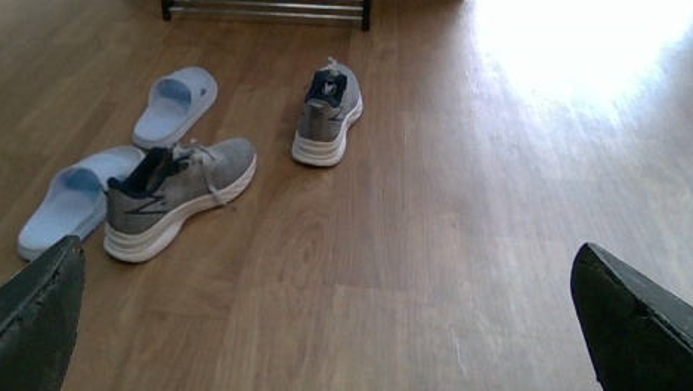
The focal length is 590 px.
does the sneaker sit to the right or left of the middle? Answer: Left.
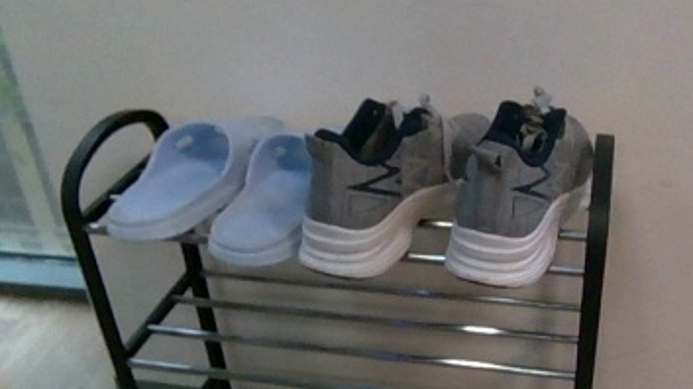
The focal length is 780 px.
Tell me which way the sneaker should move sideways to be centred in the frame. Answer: Left.
